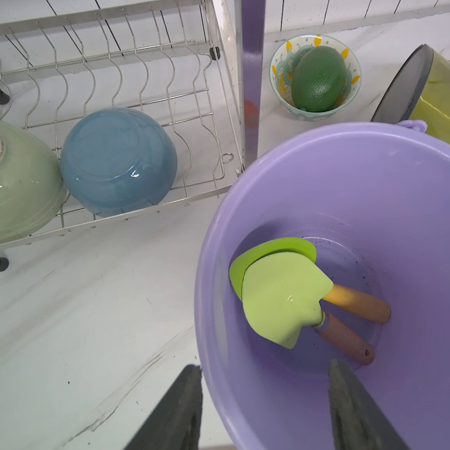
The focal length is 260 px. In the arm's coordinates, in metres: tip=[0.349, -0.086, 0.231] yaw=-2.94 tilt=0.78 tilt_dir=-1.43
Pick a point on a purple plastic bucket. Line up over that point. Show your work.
Purple plastic bucket: at (421, 233)
Spot straight below the gripper: (246, 332)
Error right in the image ≈ 0.139 m
Error up in the image ≈ 0.078 m
Image right, in the arm's axes = (cos(yaw), sin(yaw)) = (cos(-2.94), sin(-2.94)) = (-0.980, -0.200)
Image up, in the arm's axes = (-sin(yaw), cos(yaw)) = (0.200, -0.980)
Move = error right * image right + error up * image up = 0.139 * (-0.980, -0.200) + 0.078 * (0.200, -0.980) = (-0.121, -0.104) m
Target = tip + move = (0.349, -0.086) + (-0.121, -0.104) = (0.228, -0.190) m
Distance to move = sqrt((-0.121)^2 + (-0.104)^2) = 0.160 m
Lined up already (within 0.02 m)? 0.160 >= 0.02, so no
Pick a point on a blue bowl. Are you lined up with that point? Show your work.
Blue bowl: at (119, 157)
Spot straight below the gripper: (246, 332)
Error right in the image ≈ -0.123 m
Error up in the image ≈ 0.153 m
Image right, in the arm's axes = (cos(yaw), sin(yaw)) = (cos(-2.94), sin(-2.94)) = (-0.980, -0.200)
Image up, in the arm's axes = (-sin(yaw), cos(yaw)) = (0.200, -0.980)
Move = error right * image right + error up * image up = -0.123 * (-0.980, -0.200) + 0.153 * (0.200, -0.980) = (0.151, -0.125) m
Target = tip + move = (0.349, -0.086) + (0.151, -0.125) = (0.500, -0.211) m
Distance to move = sqrt(0.151^2 + (-0.125)^2) = 0.196 m
Lined up (within 0.02 m)? 0.196 >= 0.02, so no
